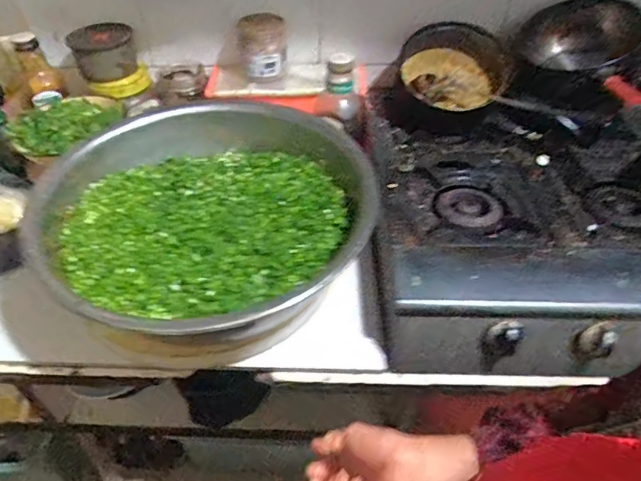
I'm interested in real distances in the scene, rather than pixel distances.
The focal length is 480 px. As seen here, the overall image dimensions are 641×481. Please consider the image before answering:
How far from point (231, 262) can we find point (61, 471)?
34.21 inches

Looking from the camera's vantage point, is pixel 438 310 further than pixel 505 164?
No

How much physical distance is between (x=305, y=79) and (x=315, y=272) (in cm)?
37.1

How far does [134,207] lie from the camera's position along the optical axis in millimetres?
643

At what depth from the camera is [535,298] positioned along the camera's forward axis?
0.580m

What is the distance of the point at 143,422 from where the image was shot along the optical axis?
0.917m

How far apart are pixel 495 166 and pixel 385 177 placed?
0.167 m

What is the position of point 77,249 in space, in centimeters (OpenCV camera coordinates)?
(-31.0, 1.1, 59.3)

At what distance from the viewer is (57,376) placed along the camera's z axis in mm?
616

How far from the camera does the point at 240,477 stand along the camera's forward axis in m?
1.144

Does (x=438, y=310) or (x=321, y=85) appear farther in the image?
(x=321, y=85)

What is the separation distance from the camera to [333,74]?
2.532 feet

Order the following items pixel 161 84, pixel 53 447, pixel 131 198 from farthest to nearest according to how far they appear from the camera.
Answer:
pixel 53 447, pixel 161 84, pixel 131 198

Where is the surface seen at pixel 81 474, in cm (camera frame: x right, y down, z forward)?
(-56.9, 55.6, 110.8)

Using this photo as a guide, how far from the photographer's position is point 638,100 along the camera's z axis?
2.021 ft

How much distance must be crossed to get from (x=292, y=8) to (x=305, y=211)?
0.349 m

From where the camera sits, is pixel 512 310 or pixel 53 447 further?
pixel 53 447

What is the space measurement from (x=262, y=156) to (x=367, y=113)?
20.0 cm

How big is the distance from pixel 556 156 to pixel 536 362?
1.043 ft

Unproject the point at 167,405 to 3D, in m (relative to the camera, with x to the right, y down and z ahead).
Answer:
(-0.287, 0.309, 0.882)

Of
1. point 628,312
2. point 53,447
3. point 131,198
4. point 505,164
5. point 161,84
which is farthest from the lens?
point 53,447

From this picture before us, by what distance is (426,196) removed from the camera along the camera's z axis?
29.04 inches

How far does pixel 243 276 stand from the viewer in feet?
1.923
